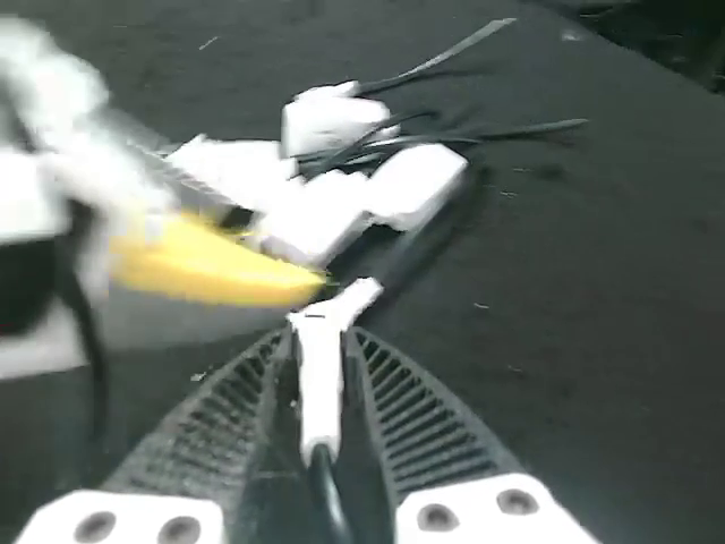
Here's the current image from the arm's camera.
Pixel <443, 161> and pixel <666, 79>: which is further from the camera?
pixel <666, 79>
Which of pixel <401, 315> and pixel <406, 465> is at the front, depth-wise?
pixel <406, 465>
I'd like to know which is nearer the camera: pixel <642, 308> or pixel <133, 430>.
pixel <133, 430>
